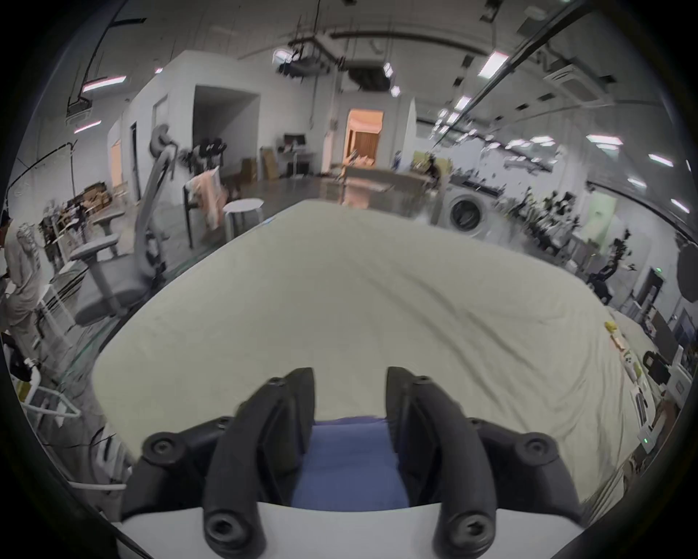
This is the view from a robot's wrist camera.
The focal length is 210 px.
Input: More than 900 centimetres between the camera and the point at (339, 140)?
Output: no
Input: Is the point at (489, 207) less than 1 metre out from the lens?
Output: no
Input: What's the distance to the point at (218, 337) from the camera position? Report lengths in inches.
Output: 12.0 inches
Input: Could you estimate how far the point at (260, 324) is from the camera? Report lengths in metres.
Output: 0.349 metres
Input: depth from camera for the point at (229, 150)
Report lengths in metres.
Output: 4.352 metres
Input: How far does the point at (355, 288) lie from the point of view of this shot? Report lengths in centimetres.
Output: 47.2 centimetres
